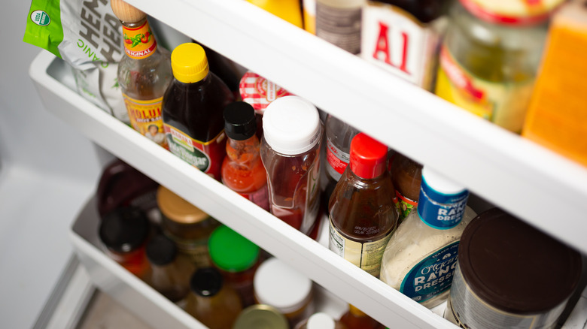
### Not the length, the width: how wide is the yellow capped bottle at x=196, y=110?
76 millimeters

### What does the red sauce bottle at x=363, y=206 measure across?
Approximately 69 millimeters.

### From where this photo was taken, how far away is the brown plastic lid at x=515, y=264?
Close to 757 millimeters.

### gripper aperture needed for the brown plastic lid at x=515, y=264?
Close to 112 millimeters.

